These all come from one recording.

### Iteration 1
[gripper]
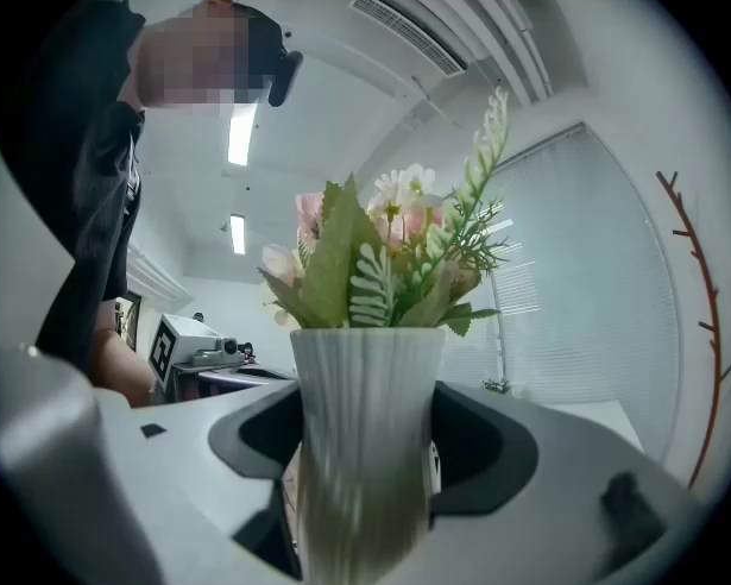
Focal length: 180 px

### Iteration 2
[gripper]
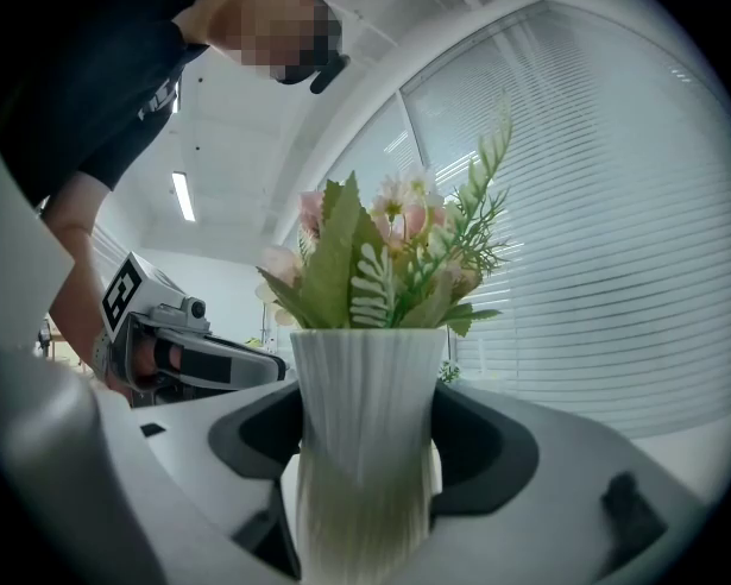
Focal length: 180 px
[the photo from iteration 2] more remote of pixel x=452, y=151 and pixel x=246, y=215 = Pixel x=246, y=215
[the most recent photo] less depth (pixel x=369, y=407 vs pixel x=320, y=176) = Pixel x=369, y=407
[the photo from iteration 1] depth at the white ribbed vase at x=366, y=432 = 7 centimeters
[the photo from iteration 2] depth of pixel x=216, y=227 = 334 centimeters
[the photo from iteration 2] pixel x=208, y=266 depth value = 316 centimeters
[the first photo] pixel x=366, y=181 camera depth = 252 centimeters
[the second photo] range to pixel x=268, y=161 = 220 centimeters
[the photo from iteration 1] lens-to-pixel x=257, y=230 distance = 332 centimeters
